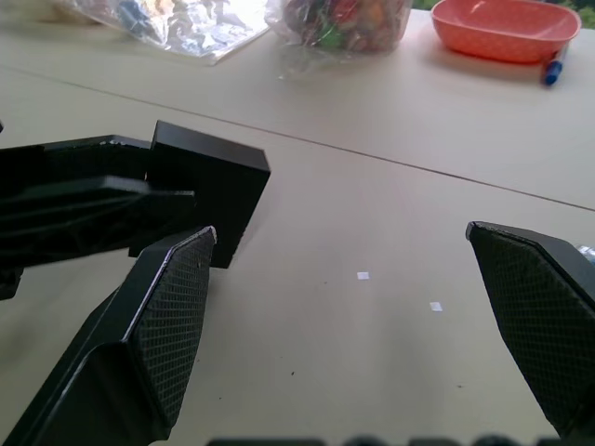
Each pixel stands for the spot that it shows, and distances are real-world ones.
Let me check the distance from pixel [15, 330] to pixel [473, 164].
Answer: Just about 29.0 centimetres.
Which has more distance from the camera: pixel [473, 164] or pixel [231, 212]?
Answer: Pixel [473, 164], by depth.
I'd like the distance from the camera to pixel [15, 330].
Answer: The camera is 15.3 centimetres from pixel [15, 330].
